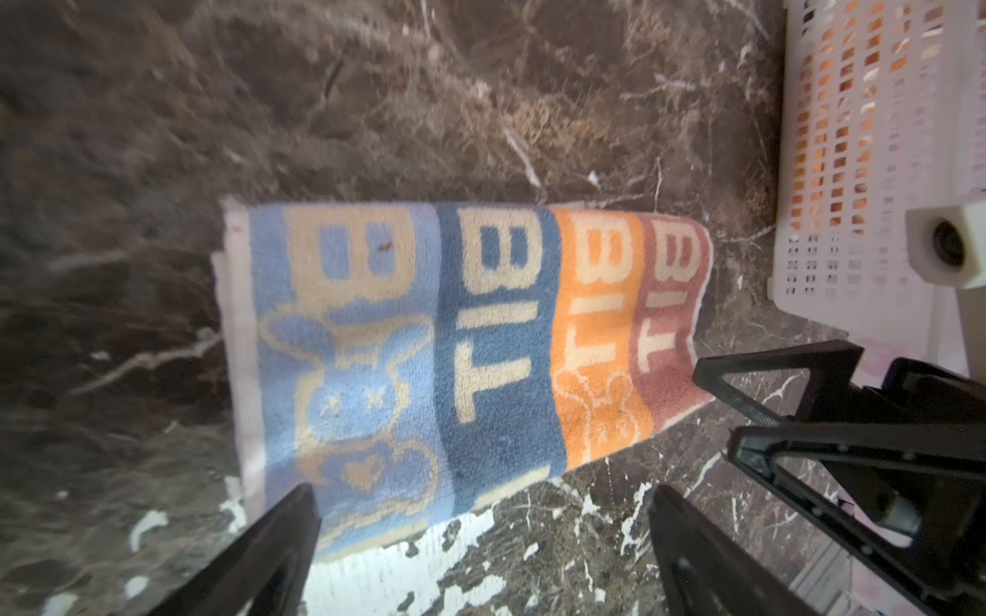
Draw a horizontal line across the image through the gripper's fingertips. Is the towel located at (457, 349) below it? no
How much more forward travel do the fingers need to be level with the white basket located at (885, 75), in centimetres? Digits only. 22.5
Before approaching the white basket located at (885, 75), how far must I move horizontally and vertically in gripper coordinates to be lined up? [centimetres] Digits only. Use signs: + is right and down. 29.3, -11.5
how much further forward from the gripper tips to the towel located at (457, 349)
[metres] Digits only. 0.064
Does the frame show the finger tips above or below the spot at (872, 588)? above
